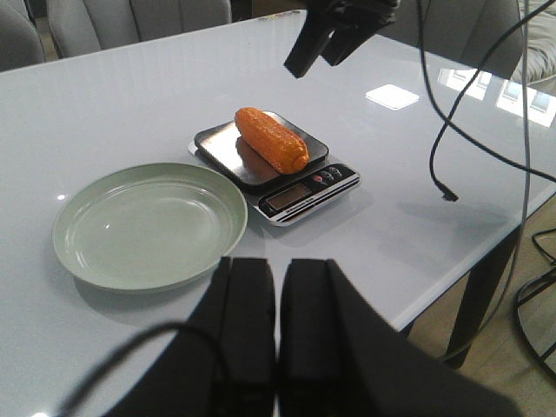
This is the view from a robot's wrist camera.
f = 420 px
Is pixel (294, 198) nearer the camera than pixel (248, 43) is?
Yes.
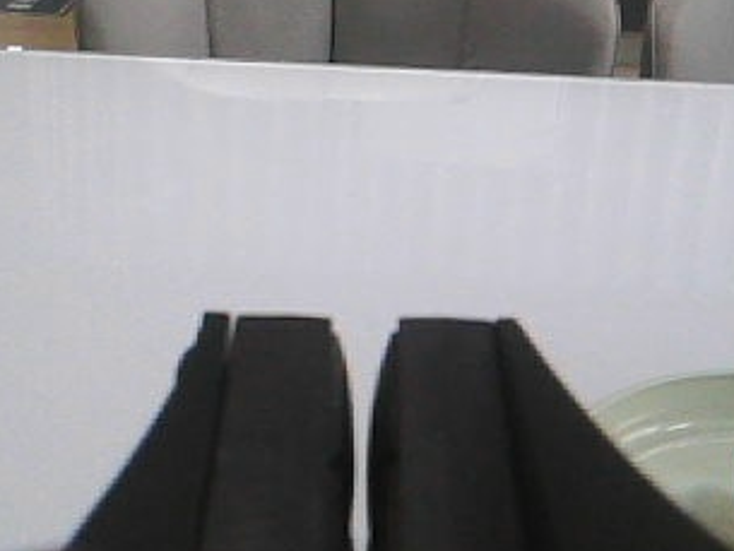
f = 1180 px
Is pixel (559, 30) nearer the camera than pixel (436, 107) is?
No.
